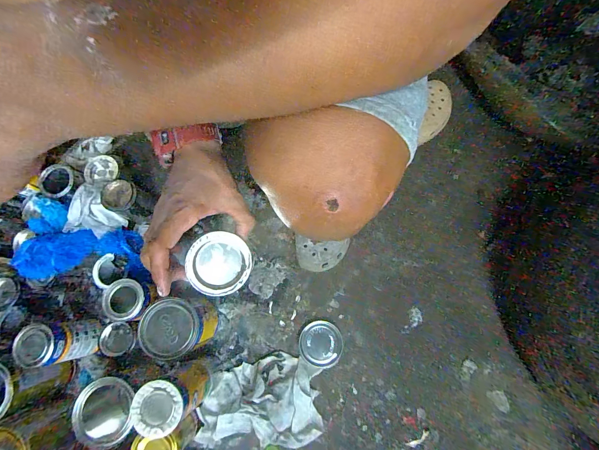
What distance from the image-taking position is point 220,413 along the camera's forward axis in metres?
0.568

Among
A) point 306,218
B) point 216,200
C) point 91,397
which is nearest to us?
point 306,218

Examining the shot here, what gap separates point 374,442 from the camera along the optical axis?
1.876ft

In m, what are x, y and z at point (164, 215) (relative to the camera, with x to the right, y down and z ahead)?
(-0.143, -0.010, 0.311)

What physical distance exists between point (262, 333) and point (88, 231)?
0.416 m

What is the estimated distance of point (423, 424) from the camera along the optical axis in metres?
0.575

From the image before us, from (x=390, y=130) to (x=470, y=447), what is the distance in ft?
2.156

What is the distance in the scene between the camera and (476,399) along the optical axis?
0.576 meters

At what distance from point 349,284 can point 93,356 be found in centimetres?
55.4

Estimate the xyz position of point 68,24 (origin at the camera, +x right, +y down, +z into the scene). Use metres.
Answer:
(-0.100, -0.087, 0.127)

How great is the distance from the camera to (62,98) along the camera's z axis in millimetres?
133

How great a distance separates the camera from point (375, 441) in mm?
572

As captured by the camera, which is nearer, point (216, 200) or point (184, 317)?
point (216, 200)

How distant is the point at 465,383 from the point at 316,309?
1.082ft

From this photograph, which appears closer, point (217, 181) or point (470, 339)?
point (217, 181)

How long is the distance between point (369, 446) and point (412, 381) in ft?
0.485

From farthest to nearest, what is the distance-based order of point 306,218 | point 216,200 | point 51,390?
1. point 51,390
2. point 216,200
3. point 306,218

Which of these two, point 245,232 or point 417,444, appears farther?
point 417,444

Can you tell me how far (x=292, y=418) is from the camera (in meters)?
0.560

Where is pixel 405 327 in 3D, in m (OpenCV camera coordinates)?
(0.225, 0.218, 0.625)

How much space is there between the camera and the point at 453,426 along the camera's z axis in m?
0.569

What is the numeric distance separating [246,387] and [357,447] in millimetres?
244

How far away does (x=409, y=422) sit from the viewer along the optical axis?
57.6cm
